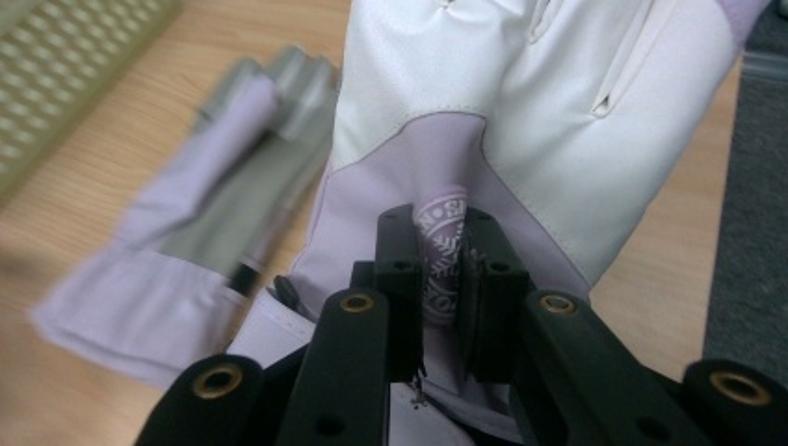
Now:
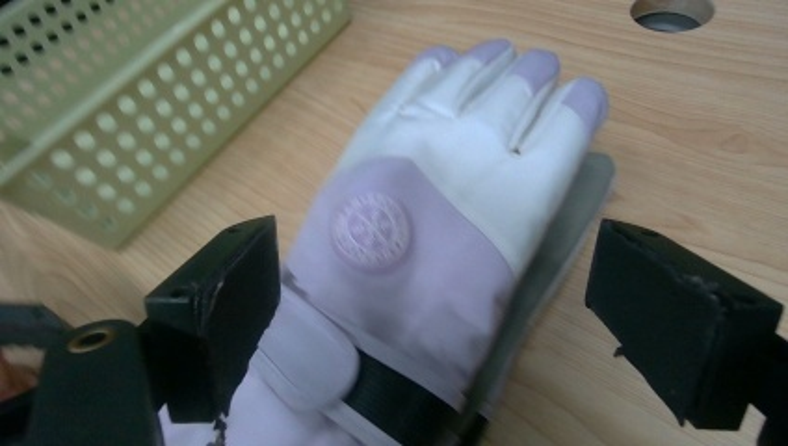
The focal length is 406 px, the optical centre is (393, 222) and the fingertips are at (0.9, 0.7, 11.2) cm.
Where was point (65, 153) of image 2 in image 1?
out of view
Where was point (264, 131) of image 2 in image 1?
[107, 108]
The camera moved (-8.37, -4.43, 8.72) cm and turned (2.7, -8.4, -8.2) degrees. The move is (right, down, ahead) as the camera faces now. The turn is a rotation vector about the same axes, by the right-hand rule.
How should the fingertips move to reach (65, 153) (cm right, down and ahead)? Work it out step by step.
In image 1: out of view, so can't triangulate
Depth by eye ≈ 21.6 cm
Right of the camera ≈ -17.6 cm
Down from the camera ≈ -3.7 cm
Offset = (right, down, depth) − fingertips = (-17.6, -3.7, 21.6) − (0.9, 0.7, 11.2) = (-18.5, -4.4, 10.4) cm
Between the fingers? no
